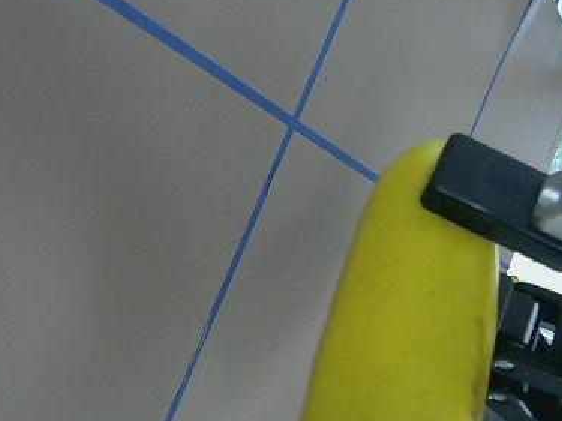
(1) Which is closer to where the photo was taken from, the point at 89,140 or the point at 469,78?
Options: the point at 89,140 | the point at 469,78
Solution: the point at 89,140
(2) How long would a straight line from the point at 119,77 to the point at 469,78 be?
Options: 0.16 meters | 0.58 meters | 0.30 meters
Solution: 0.58 meters
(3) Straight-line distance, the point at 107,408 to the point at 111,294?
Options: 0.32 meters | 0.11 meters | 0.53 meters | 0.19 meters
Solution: 0.11 meters
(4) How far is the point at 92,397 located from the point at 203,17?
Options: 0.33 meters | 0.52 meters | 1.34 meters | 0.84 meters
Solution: 0.33 meters
